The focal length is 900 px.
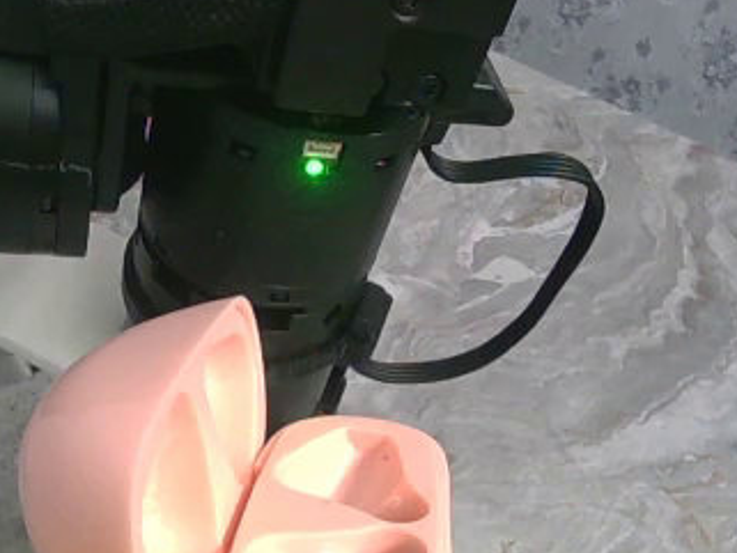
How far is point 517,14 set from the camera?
725mm

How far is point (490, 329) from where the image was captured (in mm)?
443

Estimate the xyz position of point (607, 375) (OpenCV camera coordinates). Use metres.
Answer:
(0.114, 0.048, 0.440)

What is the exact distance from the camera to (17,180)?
160 millimetres

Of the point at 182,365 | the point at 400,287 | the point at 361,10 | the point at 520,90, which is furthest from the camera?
the point at 520,90

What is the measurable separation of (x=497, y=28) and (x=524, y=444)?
0.923 ft

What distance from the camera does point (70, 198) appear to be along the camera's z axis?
0.542ft

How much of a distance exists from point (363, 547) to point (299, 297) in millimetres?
117

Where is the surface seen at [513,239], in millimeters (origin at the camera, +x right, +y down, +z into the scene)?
(78, -20, 500)

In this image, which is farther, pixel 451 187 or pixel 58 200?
pixel 451 187

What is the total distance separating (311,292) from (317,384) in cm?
3.8

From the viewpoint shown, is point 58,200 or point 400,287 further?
point 400,287

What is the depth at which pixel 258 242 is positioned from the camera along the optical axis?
0.184 meters

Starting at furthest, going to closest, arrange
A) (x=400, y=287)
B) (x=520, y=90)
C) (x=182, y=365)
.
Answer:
(x=520, y=90), (x=400, y=287), (x=182, y=365)

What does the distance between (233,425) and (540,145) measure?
1.677ft

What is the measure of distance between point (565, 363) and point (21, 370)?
249 millimetres

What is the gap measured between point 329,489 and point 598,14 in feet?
2.179

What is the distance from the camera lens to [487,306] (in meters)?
0.455

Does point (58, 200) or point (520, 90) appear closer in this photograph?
point (58, 200)

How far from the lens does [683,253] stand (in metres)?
0.533

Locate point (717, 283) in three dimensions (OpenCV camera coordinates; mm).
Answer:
(195, 4, 521)

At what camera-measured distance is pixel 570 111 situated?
624mm

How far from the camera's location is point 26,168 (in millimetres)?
159
